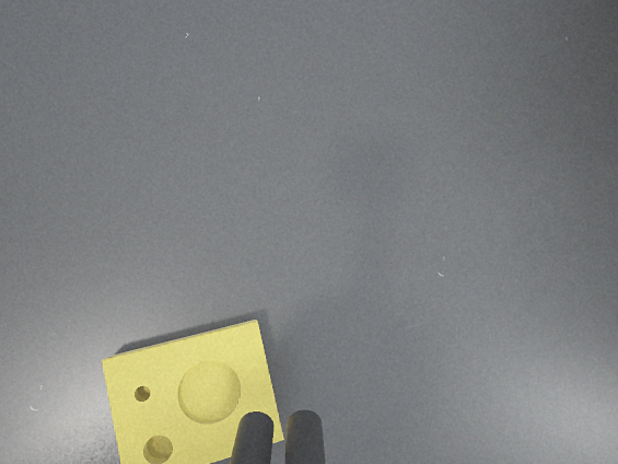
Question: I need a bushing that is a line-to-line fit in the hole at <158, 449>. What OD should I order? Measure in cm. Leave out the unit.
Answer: 1.3

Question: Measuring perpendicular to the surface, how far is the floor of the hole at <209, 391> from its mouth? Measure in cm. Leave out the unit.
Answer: 0.4

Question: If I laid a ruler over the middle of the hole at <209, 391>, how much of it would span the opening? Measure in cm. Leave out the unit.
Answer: 3.0

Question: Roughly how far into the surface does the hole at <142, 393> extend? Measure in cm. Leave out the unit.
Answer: 0.8

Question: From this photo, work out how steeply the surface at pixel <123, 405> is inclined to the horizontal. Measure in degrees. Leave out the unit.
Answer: 0

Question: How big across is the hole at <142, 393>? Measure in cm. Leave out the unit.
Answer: 0.7

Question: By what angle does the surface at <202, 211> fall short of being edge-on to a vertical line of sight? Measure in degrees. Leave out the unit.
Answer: 90

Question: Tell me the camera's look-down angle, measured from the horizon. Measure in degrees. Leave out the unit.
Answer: 75

